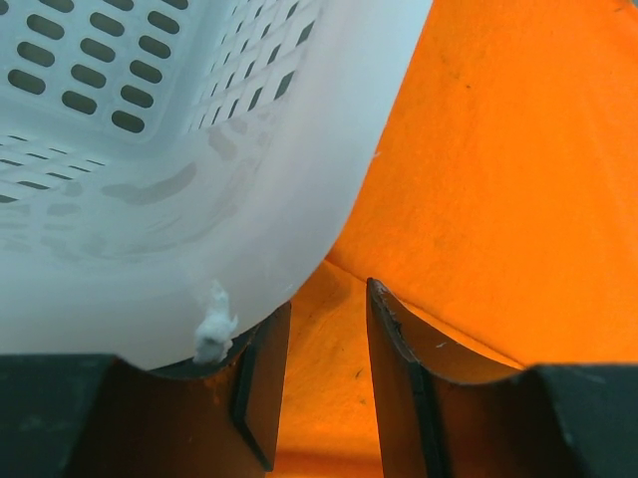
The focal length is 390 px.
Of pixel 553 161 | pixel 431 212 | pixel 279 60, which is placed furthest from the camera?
pixel 553 161

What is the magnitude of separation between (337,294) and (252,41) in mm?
103

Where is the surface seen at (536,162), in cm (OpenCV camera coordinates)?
(11.4, -4.1, 20.7)

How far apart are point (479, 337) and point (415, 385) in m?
0.155

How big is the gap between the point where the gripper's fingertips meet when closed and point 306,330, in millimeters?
27

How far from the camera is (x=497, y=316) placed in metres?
0.203

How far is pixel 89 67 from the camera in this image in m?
0.131

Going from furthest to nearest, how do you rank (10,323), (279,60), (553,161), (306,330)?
(553,161)
(306,330)
(279,60)
(10,323)

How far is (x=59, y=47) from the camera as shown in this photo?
5.02 inches

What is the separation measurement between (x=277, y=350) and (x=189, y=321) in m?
0.040

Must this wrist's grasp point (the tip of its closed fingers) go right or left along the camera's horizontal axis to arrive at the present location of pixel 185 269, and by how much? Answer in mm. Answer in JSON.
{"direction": "left", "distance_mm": 27}

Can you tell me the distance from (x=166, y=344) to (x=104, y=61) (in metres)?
0.113

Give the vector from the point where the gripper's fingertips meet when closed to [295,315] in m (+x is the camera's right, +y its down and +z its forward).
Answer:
(-0.013, 0.013, 0.014)

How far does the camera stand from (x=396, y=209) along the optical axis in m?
0.180

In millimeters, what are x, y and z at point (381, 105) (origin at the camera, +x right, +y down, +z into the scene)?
(11, -26, 74)

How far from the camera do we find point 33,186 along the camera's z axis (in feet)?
0.388

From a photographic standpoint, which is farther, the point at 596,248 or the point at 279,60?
the point at 596,248

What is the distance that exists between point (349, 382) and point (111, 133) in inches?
5.45

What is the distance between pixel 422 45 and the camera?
0.589 ft

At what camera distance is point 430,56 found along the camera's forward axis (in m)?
0.181

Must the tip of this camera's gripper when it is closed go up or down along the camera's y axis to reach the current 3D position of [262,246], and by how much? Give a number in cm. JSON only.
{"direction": "up", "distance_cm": 1.8}

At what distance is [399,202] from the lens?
0.592 feet

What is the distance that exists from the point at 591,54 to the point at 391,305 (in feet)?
0.671

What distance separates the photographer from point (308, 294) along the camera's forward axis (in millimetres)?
165

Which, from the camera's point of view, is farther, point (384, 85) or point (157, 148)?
point (157, 148)

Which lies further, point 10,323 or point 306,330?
point 306,330

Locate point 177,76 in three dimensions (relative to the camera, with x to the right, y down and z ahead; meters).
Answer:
(-0.054, -0.061, 0.143)
